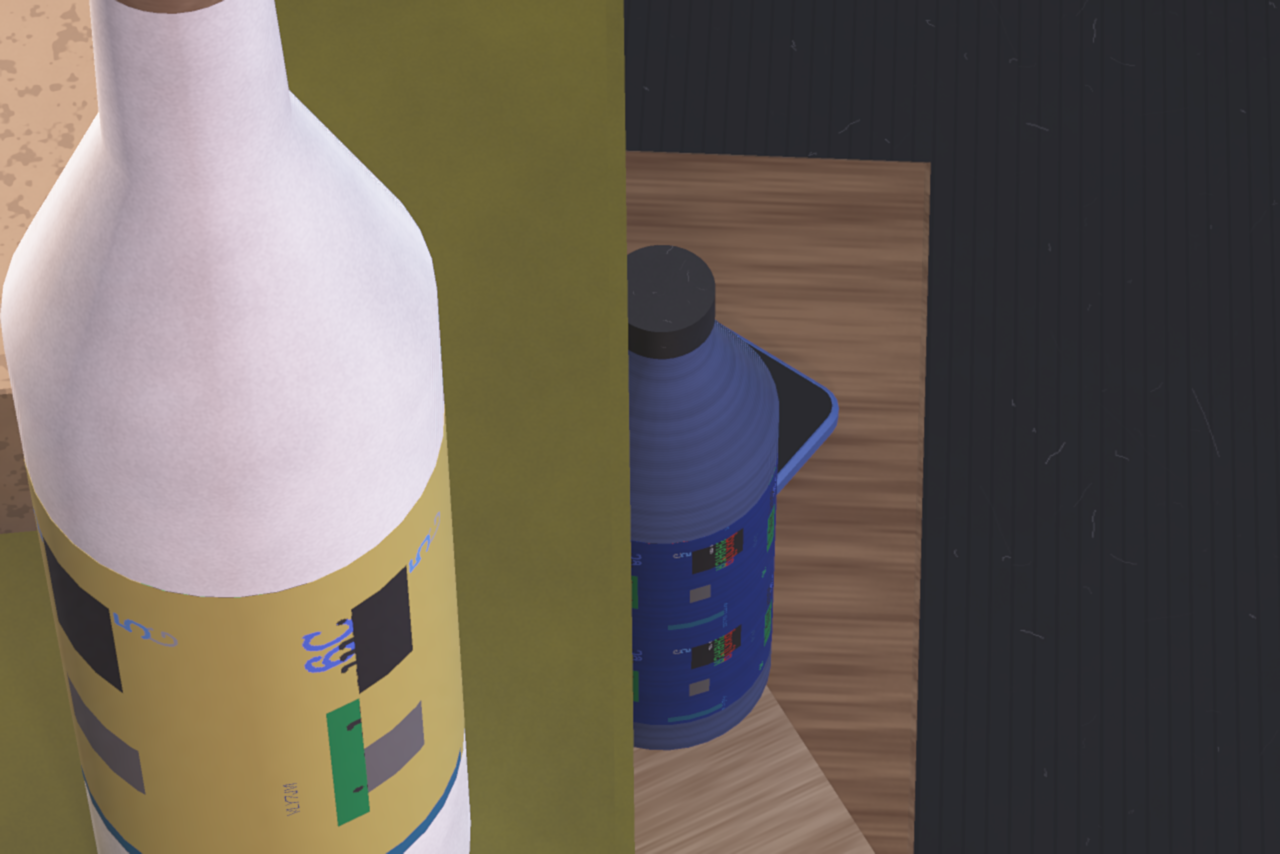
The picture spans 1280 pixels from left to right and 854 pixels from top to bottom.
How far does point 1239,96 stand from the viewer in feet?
8.75

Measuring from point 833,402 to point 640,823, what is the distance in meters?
0.16

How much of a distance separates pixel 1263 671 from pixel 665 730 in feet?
3.19

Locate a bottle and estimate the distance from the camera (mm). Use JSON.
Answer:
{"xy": [696, 506], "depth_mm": 1442}

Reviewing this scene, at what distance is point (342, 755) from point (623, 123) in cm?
24.0

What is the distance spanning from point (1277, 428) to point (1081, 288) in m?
0.13

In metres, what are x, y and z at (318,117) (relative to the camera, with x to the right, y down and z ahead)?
(-0.072, -0.070, 1.145)

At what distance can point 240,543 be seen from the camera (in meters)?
0.88

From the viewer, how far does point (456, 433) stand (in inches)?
43.15

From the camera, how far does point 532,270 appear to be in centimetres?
112.1

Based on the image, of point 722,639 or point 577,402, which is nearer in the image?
point 577,402

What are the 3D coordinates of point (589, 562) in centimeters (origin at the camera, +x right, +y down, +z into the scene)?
(-1.1, 2.9, 107.7)

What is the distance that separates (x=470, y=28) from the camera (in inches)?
45.64

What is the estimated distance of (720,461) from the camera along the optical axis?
4.716 feet

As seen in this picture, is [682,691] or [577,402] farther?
[682,691]

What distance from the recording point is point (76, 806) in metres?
1.04

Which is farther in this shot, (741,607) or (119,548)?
(741,607)

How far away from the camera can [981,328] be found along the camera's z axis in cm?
258.3
